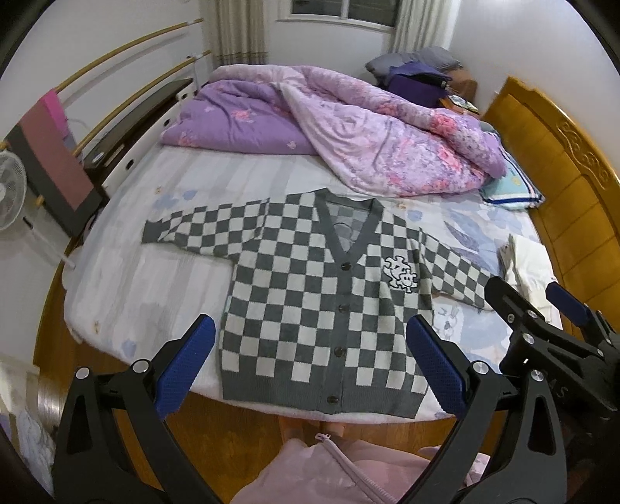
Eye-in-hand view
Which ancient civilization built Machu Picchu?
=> The Inca
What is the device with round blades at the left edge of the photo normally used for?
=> It is a fan, used to move air and keep people cool.
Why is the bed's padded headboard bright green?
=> The headboard isn't green; it is a golden yellow-brown.
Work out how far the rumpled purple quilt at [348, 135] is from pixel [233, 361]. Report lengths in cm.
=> 86.5
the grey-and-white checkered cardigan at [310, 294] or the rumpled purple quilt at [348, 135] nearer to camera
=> grey-and-white checkered cardigan
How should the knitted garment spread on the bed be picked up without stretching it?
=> Gently, supporting it with both hands
